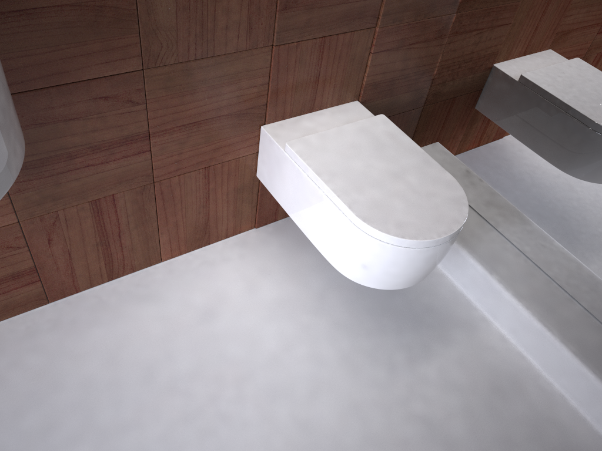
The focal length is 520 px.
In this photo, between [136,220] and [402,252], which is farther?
[136,220]

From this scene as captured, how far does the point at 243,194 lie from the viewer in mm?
1542

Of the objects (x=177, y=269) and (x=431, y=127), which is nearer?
(x=177, y=269)

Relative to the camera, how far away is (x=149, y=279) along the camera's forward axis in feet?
4.91

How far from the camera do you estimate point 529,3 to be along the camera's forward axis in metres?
1.31

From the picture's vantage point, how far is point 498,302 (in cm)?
151

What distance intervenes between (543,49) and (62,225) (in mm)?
1267

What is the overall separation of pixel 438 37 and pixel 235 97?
0.66 m

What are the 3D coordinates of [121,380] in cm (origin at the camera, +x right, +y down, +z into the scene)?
(-44, 38, 128)

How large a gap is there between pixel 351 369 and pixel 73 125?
0.90 metres

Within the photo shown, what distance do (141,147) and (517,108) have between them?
1004mm

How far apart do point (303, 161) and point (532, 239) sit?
76 centimetres

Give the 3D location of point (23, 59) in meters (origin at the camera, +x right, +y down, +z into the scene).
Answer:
(-0.50, -0.30, 0.94)

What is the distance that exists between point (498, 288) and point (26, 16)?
51.8 inches

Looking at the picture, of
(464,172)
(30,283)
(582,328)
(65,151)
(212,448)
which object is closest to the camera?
(65,151)

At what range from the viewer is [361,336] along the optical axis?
1.46 metres

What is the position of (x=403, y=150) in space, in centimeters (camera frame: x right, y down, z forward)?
(27, -19, 135)

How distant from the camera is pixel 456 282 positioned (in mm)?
1634

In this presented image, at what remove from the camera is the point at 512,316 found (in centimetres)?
148

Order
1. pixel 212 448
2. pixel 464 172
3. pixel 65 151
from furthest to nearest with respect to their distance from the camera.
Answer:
1. pixel 464 172
2. pixel 212 448
3. pixel 65 151

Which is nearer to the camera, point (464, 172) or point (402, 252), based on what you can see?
point (402, 252)

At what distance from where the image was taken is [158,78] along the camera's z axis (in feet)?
3.68

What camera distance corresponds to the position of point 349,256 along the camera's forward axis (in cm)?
124
